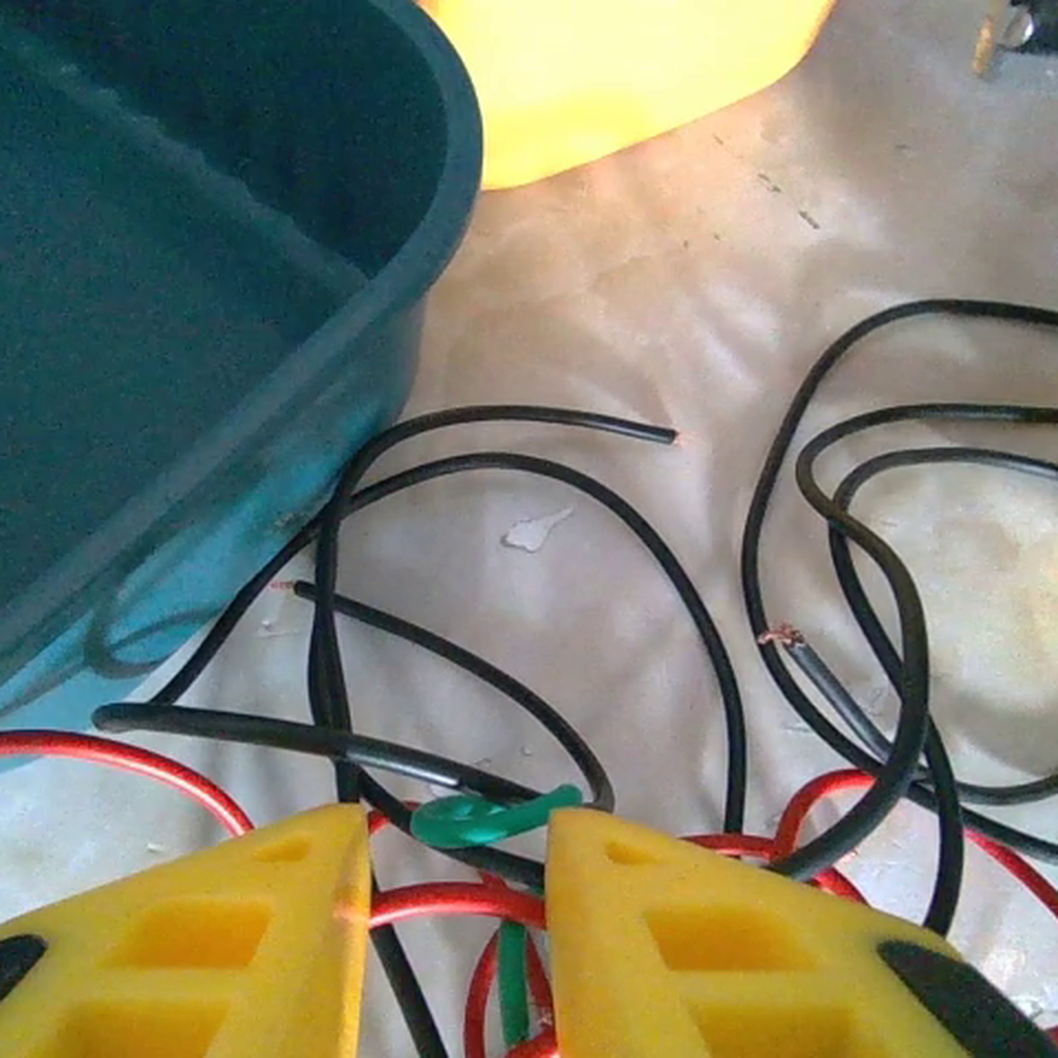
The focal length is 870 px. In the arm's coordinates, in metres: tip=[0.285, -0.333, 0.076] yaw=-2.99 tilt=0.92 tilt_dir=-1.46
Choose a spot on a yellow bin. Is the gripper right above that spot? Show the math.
Yellow bin: pixel (580, 78)
Where the gripper would land: (457, 852)
Error right in the image ≈ 0.027 m
Error up in the image ≈ 0.158 m
Image right, in the arm's axes = (cos(yaw), sin(yaw)) = (cos(-2.99), sin(-2.99)) = (-0.989, -0.151)
Image up, in the arm's axes = (-sin(yaw), cos(yaw)) = (0.151, -0.989)
Move = error right × image right + error up × image up = 0.027 × (-0.989, -0.151) + 0.158 × (0.151, -0.989) = (-0.003, -0.160) m
New position = tip + move = (0.285, -0.333) + (-0.003, -0.160) = (0.282, -0.493) m
Distance to move = √((-0.003)² + (-0.160)²) = 0.160 m
Lined up (within 0.02 m)? 0.160 ≥ 0.02, so no
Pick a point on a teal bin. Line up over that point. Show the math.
Teal bin: pixel (100, 258)
Where the gripper would land: (457, 852)
Error right in the image ≈ -0.080 m
Error up in the image ≈ 0.135 m
Image right, in the arm's axes = (cos(yaw), sin(yaw)) = (cos(-2.99), sin(-2.99)) = (-0.989, -0.151)
Image up, in the arm's axes = (-sin(yaw), cos(yaw)) = (0.151, -0.989)
Move = error right × image right + error up × image up = -0.080 × (-0.989, -0.151) + 0.135 × (0.151, -0.989) = (0.100, -0.121) m
New position = tip + move = (0.285, -0.333) + (0.100, -0.121) = (0.385, -0.454) m
Distance to move = √(0.100² + (-0.121)²) = 0.157 m
Already lined up (within 0.02 m)? 0.157 ≥ 0.02, so no
